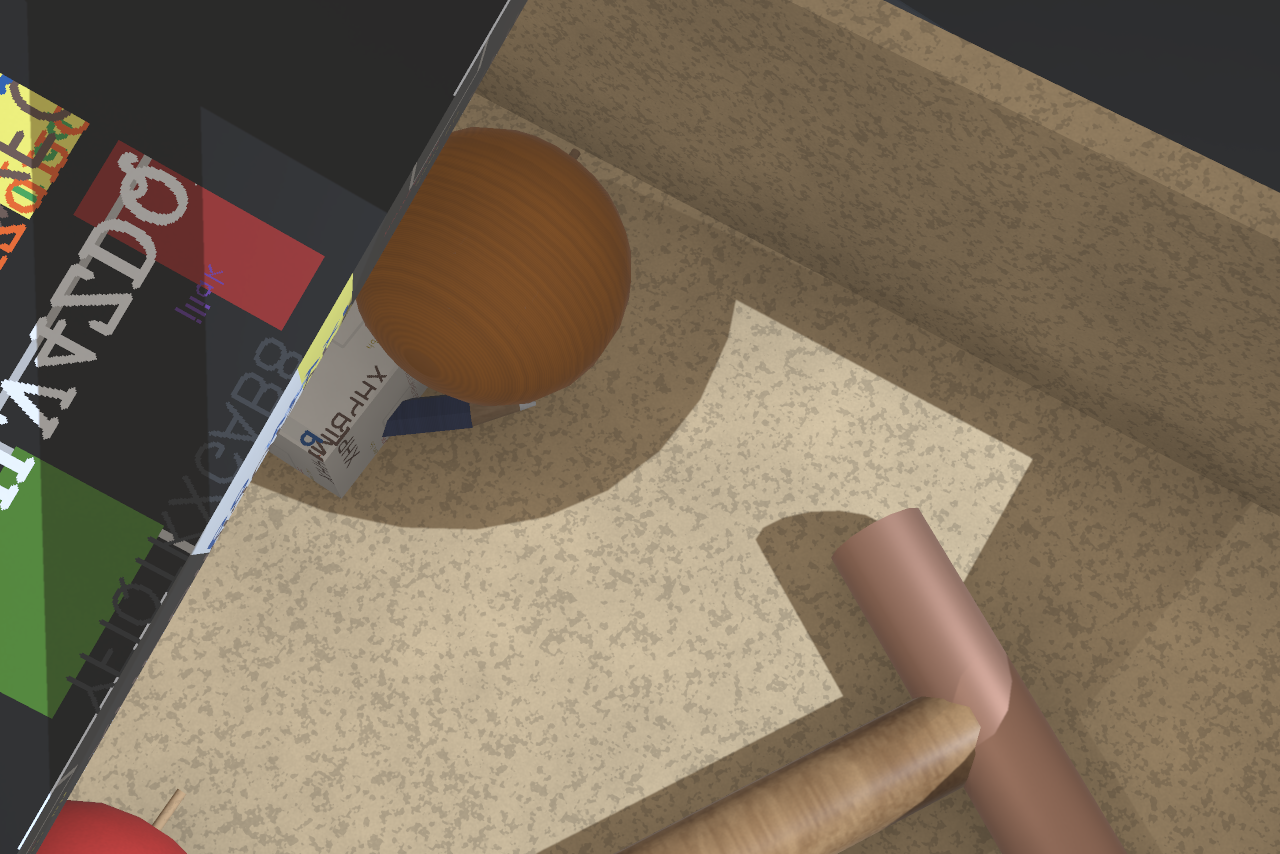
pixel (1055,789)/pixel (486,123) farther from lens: Pixel (486,123)
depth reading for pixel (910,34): 396 mm
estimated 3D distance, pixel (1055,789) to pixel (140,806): 231 mm
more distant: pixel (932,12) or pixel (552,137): Pixel (932,12)
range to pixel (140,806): 448 mm
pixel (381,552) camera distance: 474 mm
